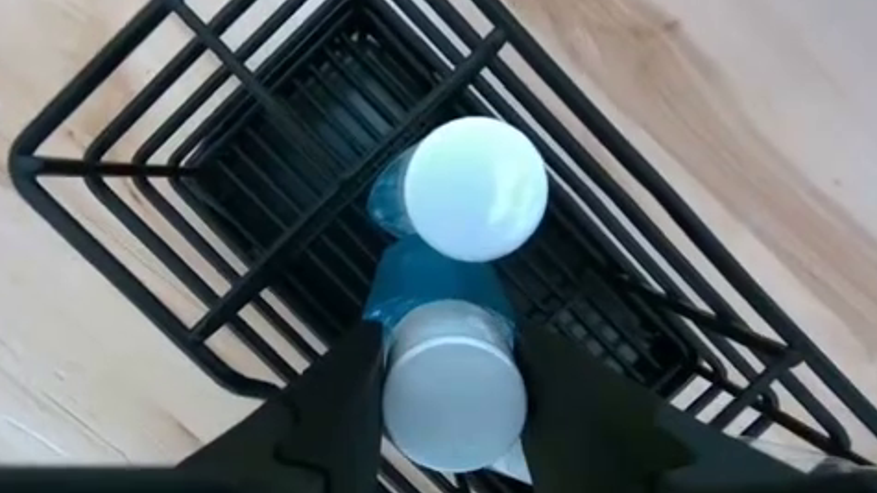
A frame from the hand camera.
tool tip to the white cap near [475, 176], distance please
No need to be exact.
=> The distance from the fingertips to the white cap near [475, 176] is 3 cm.
